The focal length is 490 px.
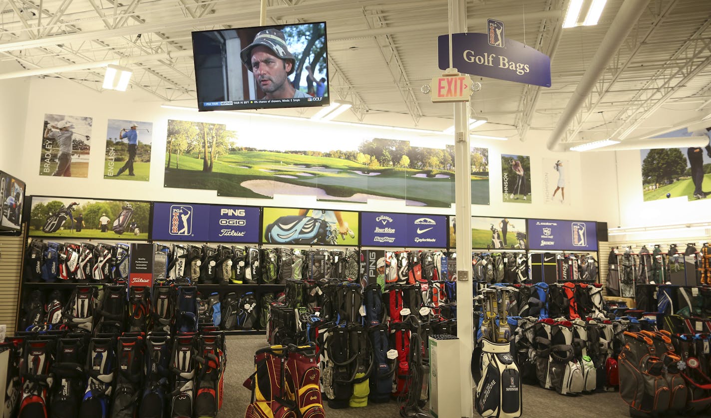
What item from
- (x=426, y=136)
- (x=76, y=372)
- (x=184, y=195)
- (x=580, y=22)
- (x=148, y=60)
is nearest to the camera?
(x=76, y=372)

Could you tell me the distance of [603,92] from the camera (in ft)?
35.8

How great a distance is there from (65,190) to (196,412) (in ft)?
28.1

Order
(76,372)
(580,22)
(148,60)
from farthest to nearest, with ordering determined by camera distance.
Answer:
(148,60) → (580,22) → (76,372)

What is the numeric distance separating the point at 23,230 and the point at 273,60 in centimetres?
816

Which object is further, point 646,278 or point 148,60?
point 646,278

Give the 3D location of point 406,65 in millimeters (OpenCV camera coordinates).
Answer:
(1128, -3196, 10984)

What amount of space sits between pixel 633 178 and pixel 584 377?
10394 mm

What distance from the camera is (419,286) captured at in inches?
286

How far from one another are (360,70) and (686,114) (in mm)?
9224

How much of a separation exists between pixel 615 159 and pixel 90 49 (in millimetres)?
14360

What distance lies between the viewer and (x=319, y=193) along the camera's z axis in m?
12.8

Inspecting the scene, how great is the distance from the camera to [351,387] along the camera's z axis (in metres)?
5.49

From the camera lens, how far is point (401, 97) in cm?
1288

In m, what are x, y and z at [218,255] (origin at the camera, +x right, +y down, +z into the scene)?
(-3.03, 1.04, 10.96)

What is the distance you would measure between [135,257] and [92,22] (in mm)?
4808

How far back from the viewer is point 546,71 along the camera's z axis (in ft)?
15.2

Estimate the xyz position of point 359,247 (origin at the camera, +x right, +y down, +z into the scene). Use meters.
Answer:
(0.10, 0.99, 12.62)

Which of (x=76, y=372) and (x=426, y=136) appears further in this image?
(x=426, y=136)

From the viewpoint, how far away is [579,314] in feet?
28.8

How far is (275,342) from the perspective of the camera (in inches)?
287

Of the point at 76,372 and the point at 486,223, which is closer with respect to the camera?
the point at 76,372

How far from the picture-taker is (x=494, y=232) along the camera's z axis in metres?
13.9
